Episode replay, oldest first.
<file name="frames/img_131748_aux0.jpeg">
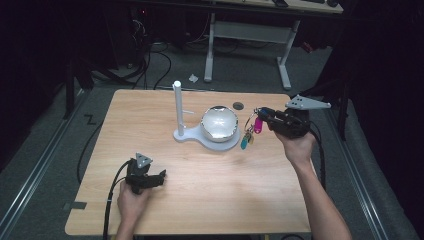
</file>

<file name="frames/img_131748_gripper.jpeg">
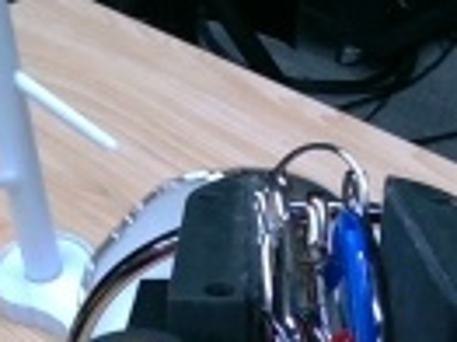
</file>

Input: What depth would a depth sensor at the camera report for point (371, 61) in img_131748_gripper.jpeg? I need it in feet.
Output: 6.0
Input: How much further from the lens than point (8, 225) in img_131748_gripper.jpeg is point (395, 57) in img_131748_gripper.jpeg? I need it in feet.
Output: 4.5
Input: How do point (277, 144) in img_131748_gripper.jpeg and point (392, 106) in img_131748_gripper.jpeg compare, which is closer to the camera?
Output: point (277, 144) in img_131748_gripper.jpeg
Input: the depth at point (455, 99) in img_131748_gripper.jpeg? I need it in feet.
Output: 5.7
